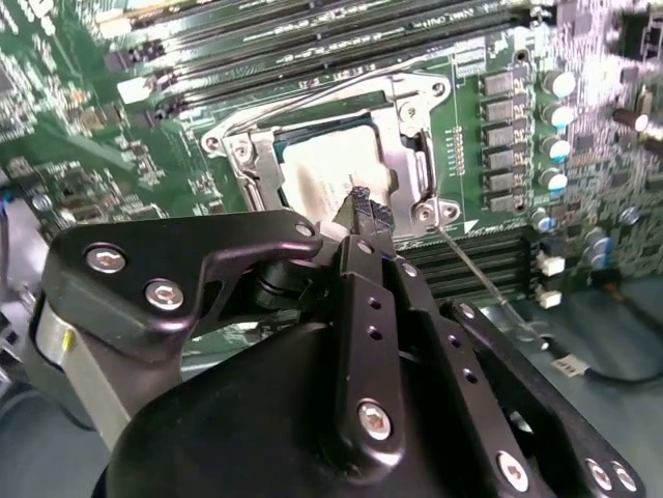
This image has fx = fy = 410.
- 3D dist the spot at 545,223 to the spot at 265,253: 0.14 m
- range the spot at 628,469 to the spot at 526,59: 0.14 m
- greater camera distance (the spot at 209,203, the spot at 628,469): the spot at 209,203
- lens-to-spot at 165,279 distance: 0.07 m
